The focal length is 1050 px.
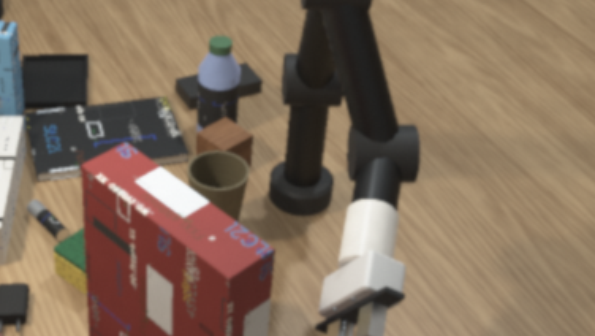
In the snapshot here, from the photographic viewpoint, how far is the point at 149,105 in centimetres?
143.0

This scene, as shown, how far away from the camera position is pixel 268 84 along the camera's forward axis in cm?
151.6

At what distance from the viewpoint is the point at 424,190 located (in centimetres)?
135.7

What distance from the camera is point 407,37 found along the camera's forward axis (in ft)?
5.414

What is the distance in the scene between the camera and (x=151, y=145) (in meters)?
1.361

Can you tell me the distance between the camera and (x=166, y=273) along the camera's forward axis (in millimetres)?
880

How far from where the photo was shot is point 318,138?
49.04 inches

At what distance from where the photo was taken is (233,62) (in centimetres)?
134.7
